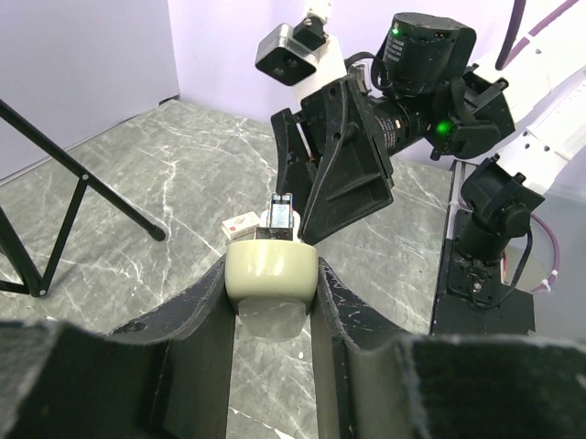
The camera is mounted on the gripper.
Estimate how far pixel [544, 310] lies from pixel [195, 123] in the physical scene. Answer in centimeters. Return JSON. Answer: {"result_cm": 74.6}
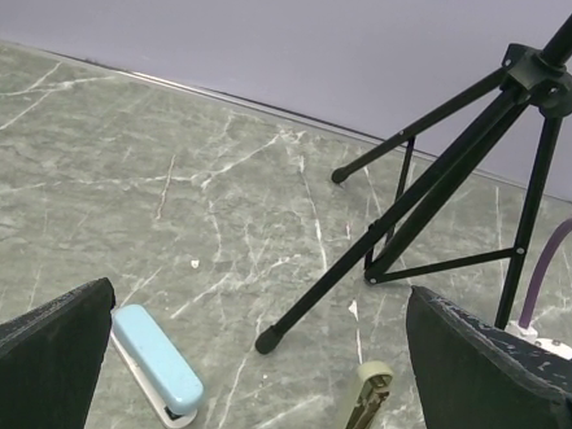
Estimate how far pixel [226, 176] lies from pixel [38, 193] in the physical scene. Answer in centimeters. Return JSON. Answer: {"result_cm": 20.9}
